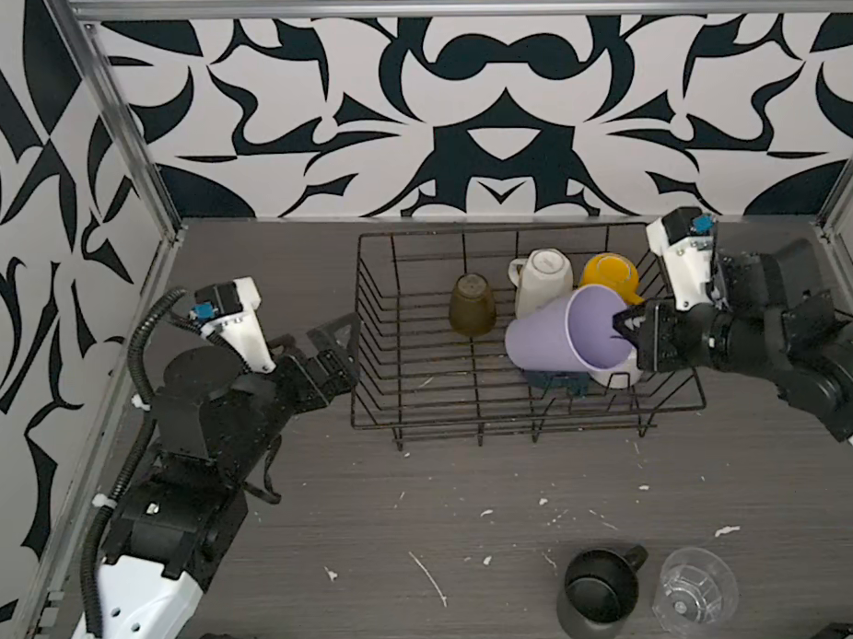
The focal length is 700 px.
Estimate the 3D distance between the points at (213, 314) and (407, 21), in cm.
57.3
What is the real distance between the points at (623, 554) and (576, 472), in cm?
16.4
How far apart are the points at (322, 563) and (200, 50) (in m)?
0.743
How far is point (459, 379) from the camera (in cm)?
101.2
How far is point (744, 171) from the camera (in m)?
1.201
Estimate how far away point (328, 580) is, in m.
0.849
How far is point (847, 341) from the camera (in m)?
0.491
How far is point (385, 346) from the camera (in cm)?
104.4
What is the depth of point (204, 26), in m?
1.001
